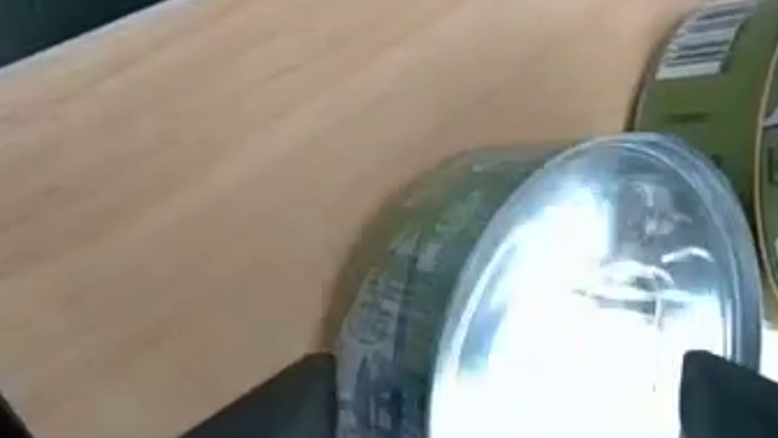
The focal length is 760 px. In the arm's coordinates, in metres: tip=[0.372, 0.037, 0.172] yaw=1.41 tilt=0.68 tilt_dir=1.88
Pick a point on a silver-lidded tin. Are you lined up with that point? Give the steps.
Silver-lidded tin: at (561, 381)
Where the gripper would land if lowered straight down: (501, 379)
Error right in the picture ≈ 0.012 m
Error up in the picture ≈ -0.002 m
Picture right, in the arm's axes = (cos(yaw), sin(yaw)) = (cos(1.41), sin(1.41)) = (0.160, 0.987)
Picture up, in the arm's axes = (-sin(yaw), cos(yaw)) = (-0.987, 0.160)
Move = error right × picture right + error up × picture up = 0.012 × (0.160, 0.987) + (-0.002) × (-0.987, 0.160) = (0.004, 0.012) m
Target = tip + move = (0.372, 0.037) + (0.004, 0.012) = (0.376, 0.049) m
Length of the move = √(0.004² + 0.012²) = 0.013 m
Lined up (within 0.02 m)? 0.013 < 0.02, so yes
